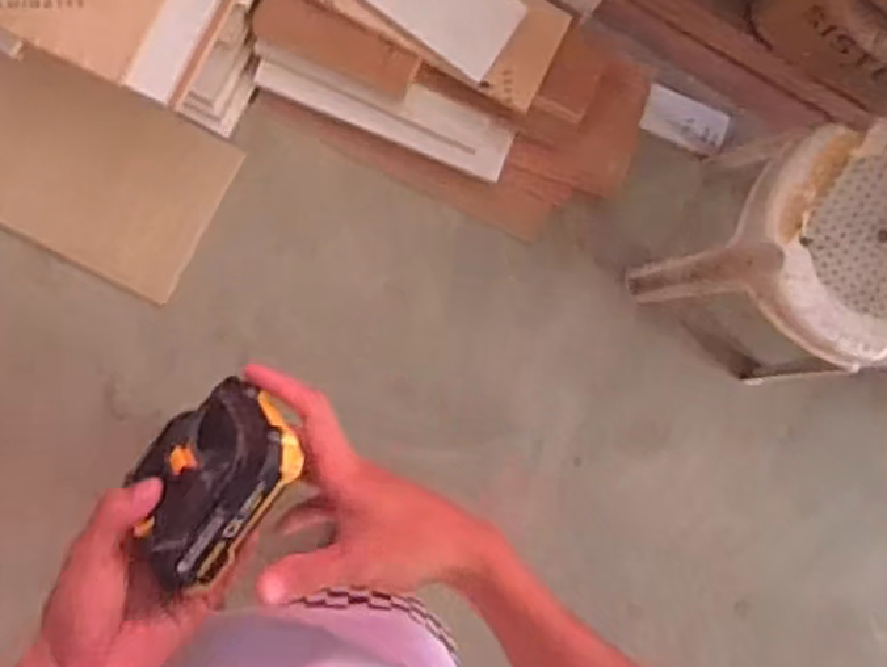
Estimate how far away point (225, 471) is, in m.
0.493
